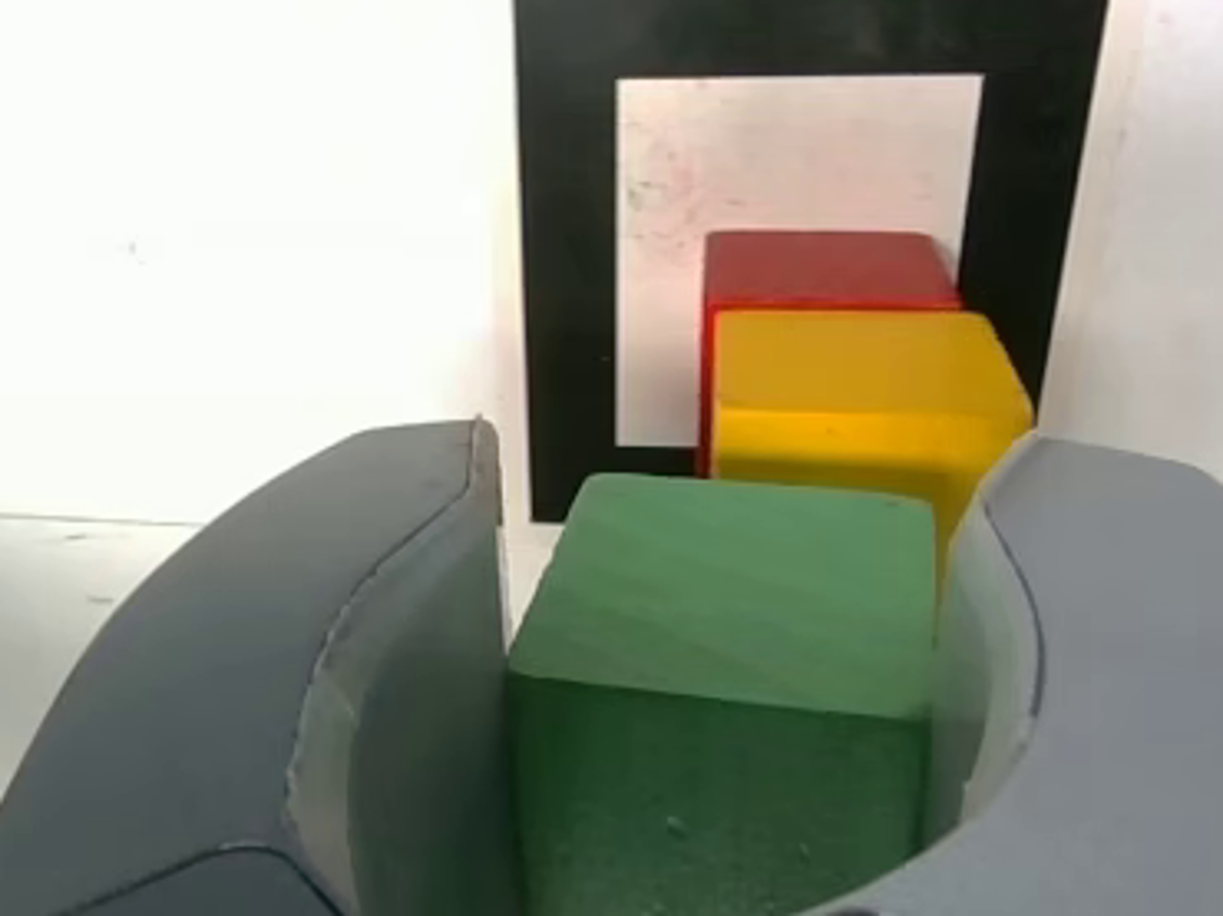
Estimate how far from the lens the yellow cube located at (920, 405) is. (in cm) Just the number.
16.2
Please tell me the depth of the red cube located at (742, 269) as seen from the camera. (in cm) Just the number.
21.4
